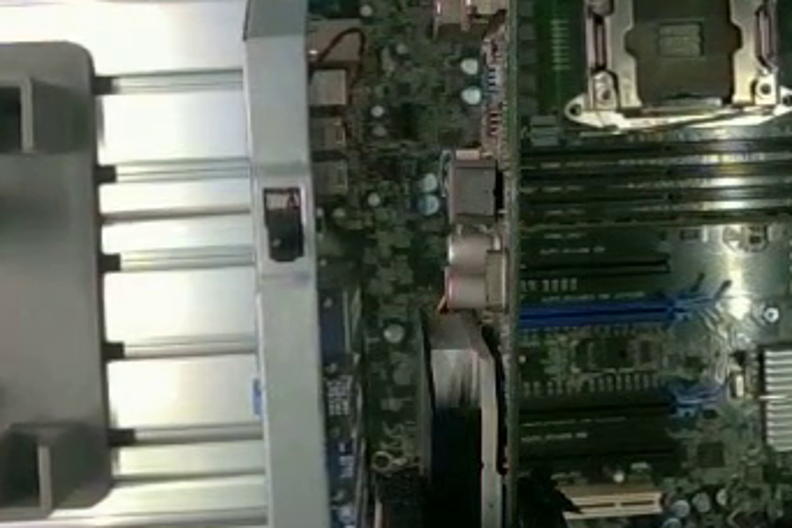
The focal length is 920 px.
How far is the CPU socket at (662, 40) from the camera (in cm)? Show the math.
Actual size ~ 8.3 cm
Endpoints: (587, 43), (776, 36)
Apparent size = sqrt((776 - 587)**2 + (43 - 36)**2) = 189 px
Depth = focal length * actual size / apparent size = 920 * 8.3 / 189 = 40.4 cm
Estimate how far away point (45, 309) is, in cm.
40.5
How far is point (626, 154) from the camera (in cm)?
39.4
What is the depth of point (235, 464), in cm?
41.5
